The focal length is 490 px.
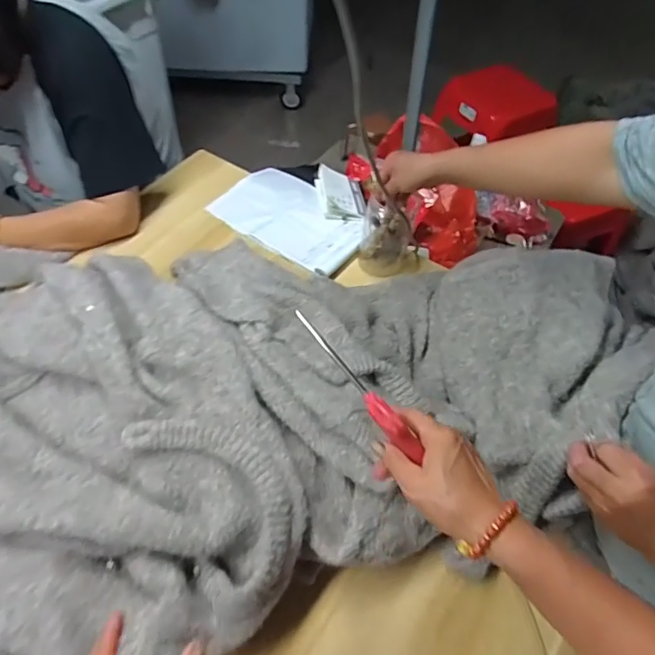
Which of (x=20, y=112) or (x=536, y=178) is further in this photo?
(x=20, y=112)

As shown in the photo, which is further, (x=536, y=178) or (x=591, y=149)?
(x=536, y=178)

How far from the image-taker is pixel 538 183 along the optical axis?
24.56 inches

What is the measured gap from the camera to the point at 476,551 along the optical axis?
368 mm

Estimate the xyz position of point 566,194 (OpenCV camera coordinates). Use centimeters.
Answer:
(29.6, -16.5, 61.1)

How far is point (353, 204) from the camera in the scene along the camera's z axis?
0.976 m

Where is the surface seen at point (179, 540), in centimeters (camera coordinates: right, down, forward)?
(-15.8, 22.9, 52.9)

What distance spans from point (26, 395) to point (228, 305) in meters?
0.266

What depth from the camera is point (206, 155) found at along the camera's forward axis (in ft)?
3.475

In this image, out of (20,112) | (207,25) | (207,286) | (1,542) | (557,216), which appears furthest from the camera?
(207,25)

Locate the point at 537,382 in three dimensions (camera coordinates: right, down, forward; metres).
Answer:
(0.262, 0.069, 0.616)

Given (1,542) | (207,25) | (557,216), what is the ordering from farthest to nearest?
(207,25), (557,216), (1,542)

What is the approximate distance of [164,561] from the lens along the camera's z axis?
0.542m

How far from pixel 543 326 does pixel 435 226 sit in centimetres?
42.7

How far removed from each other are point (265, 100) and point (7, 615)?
222.7 cm

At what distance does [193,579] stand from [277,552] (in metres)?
0.114

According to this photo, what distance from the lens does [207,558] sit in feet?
1.815

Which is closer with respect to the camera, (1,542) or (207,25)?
(1,542)

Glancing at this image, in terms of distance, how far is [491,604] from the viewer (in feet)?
1.939

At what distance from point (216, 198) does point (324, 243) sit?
248 mm

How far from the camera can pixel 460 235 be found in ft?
3.465

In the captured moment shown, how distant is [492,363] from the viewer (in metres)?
0.666

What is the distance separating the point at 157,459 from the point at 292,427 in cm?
15.6
